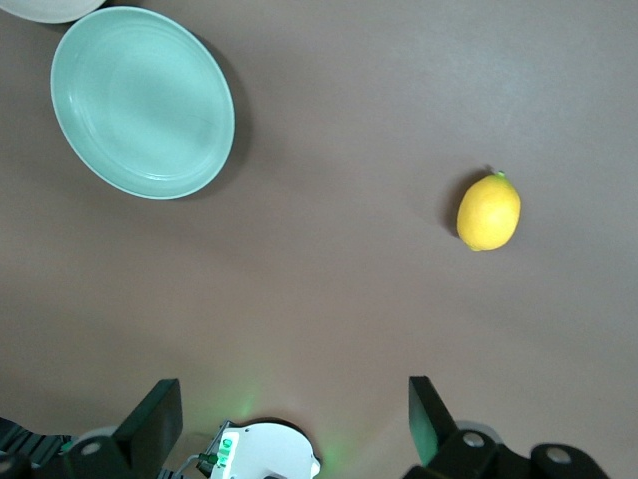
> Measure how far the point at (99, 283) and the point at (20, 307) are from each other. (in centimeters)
14.6 cm.
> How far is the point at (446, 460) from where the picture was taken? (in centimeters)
9.4 cm.
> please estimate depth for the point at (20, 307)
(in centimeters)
58.3 cm.
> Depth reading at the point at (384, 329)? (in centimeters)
55.6 cm.
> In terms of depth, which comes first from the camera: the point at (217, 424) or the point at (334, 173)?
The point at (334, 173).
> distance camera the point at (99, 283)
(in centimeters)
55.3 cm.
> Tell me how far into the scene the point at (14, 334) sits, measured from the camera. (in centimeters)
60.7 cm.
